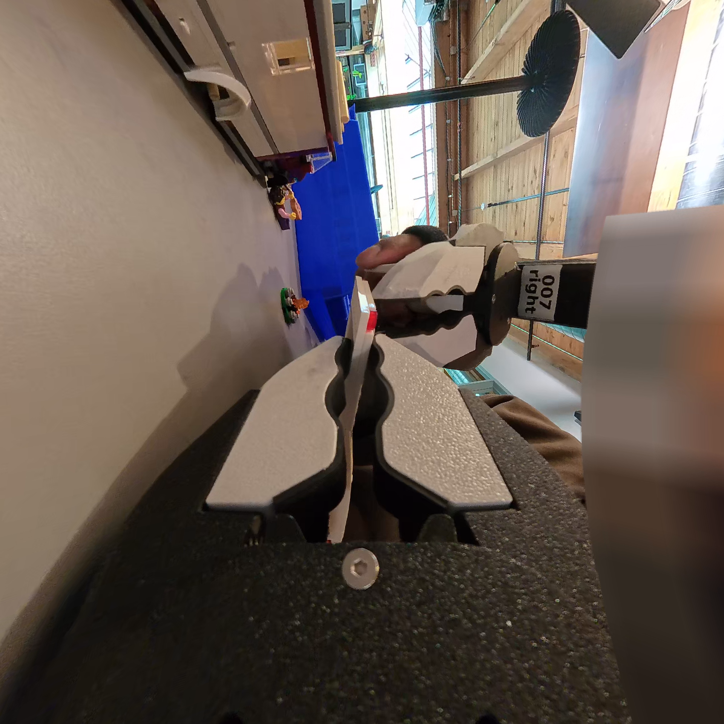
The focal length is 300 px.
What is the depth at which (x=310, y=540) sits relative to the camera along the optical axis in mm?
128

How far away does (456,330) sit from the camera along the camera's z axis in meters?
0.184

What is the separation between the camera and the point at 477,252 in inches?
7.22

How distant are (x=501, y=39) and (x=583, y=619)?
5.646 metres

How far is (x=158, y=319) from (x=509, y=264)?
214 millimetres

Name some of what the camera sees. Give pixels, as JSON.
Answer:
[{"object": "minifigure", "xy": [288, 201]}]

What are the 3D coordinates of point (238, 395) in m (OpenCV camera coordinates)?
(-0.058, 0.016, 0.144)

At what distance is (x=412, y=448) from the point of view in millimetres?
75

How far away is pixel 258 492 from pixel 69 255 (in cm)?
6.6

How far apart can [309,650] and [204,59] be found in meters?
0.191

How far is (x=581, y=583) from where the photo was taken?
0.168ft

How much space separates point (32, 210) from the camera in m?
0.060

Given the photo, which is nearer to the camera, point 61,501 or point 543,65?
point 61,501

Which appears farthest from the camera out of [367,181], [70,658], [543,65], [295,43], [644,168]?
[644,168]

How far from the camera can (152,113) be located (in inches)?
4.19

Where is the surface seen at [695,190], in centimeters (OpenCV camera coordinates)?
(160.5, -82.7, 146.2)

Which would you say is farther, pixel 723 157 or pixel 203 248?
pixel 723 157

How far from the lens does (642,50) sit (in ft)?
5.490
